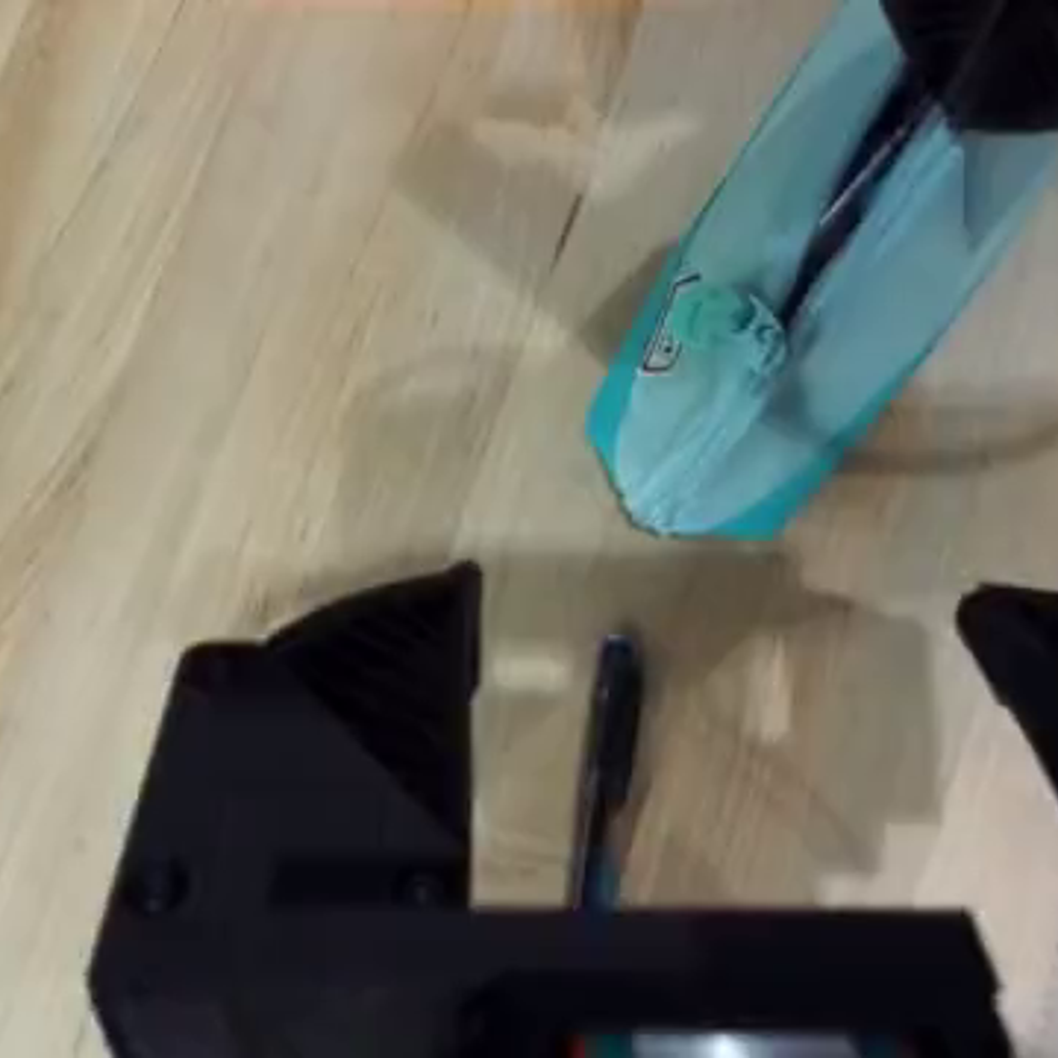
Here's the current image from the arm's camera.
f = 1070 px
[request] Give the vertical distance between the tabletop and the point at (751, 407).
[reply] roughly 3.1 inches
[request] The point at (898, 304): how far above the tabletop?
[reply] roughly 2.0 inches
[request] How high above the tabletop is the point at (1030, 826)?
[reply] roughly 0.0 inches
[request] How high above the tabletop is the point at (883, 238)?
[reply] roughly 3.0 inches
